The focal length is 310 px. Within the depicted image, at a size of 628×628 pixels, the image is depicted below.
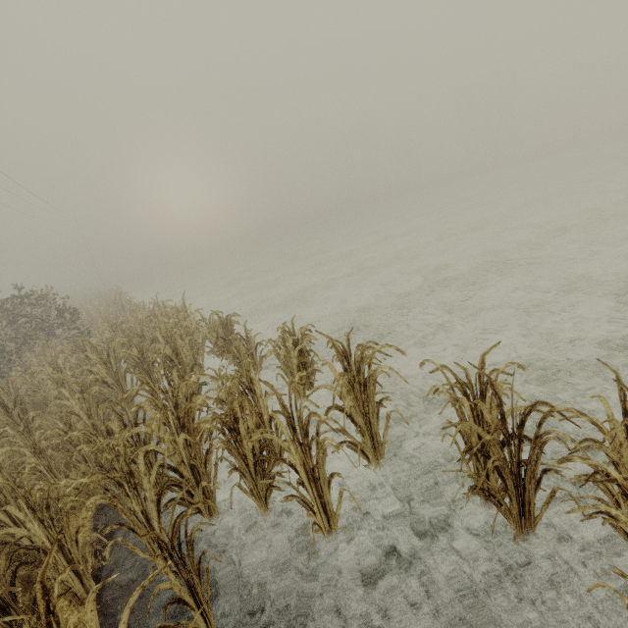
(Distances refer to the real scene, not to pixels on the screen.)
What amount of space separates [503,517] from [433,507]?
653mm

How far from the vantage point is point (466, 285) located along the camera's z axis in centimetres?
905

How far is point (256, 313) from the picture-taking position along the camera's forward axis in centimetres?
1288

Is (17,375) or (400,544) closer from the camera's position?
(400,544)

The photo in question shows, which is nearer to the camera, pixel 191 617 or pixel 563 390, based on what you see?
pixel 191 617

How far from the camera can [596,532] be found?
8.99 feet

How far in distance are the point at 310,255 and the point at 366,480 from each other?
20.8 metres

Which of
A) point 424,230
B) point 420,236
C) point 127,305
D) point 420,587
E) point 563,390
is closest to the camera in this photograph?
point 420,587

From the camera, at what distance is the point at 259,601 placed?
2938mm

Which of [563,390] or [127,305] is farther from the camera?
[127,305]

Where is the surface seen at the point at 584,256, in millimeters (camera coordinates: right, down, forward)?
(7325, -1555, 8508)

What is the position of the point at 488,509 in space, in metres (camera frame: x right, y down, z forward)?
(1.75, 1.97, 3.16)

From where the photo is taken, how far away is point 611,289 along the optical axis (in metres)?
6.49

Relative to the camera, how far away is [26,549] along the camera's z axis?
304 centimetres

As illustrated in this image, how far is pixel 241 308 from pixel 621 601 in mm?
13557

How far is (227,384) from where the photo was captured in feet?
12.0

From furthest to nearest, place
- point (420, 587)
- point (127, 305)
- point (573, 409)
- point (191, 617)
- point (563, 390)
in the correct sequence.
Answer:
point (127, 305) > point (563, 390) > point (191, 617) > point (420, 587) > point (573, 409)

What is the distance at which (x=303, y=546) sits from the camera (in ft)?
10.9

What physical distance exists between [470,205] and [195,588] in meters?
26.9

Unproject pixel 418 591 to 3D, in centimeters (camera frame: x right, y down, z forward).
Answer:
(90, 238, 270)

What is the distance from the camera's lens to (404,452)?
13.6 feet
